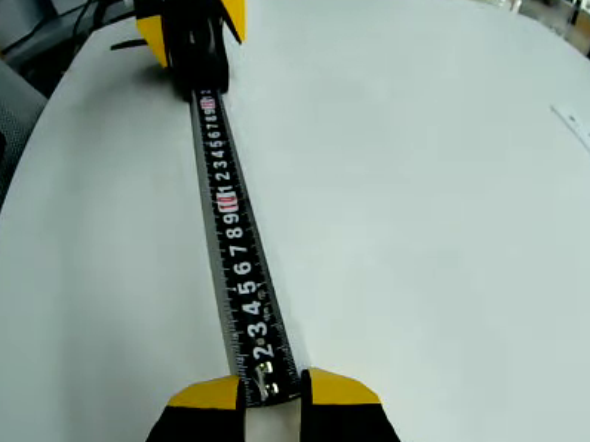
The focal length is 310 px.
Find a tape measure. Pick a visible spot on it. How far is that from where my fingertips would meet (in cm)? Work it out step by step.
Where the fingertips would meet: pixel (284, 363), depth ≈ 12.5 cm
Tape measure: pixel (257, 338), depth ≈ 12.5 cm
Ahead = object depth - fingertip depth = 12.5 - 12.5 = 0.0 cm
Right of the fingertips ≈ -1.2 cm
Down from the fingertips ≈ -1.2 cm
Total distance = √(ahead² + right² + down²) = √(0.0² + (-1.2)² + (-1.2)²) = 1.7 cm
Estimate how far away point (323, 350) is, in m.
0.133
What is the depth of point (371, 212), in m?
0.173
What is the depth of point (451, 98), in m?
0.241
